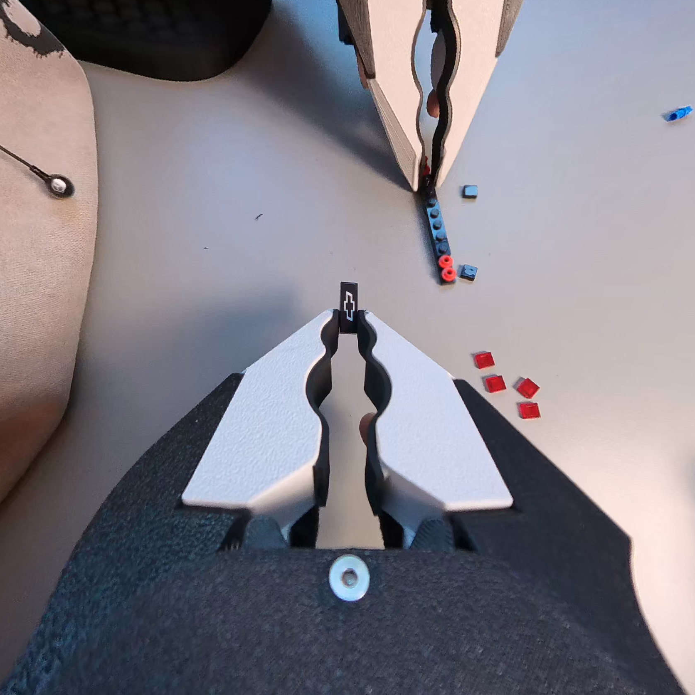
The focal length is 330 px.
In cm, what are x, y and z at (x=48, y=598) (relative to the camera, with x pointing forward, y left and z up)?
(16.0, 14.0, -11.7)

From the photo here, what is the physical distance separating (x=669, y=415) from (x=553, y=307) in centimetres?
7.8

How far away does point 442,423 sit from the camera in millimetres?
80

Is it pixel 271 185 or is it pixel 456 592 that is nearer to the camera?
pixel 456 592

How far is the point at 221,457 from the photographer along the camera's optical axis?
0.237 feet

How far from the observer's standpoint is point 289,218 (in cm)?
21.0

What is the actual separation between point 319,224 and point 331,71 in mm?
128

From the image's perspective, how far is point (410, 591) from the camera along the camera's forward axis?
4.9 centimetres

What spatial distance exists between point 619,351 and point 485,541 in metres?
0.18

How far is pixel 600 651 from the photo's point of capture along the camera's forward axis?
0.141 ft

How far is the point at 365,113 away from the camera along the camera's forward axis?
22.9 cm

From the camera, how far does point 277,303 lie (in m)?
0.20

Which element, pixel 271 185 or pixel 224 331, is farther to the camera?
pixel 271 185

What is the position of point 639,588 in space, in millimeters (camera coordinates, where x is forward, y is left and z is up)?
(153, -133, -109)

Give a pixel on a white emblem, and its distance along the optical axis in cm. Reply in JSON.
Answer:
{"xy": [348, 306], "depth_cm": 14.7}

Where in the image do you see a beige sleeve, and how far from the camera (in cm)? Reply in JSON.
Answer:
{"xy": [8, 203], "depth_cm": 16.4}

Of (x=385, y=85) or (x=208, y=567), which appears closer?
(x=208, y=567)

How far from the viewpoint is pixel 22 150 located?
17.4 centimetres

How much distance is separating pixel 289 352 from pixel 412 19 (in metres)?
0.17
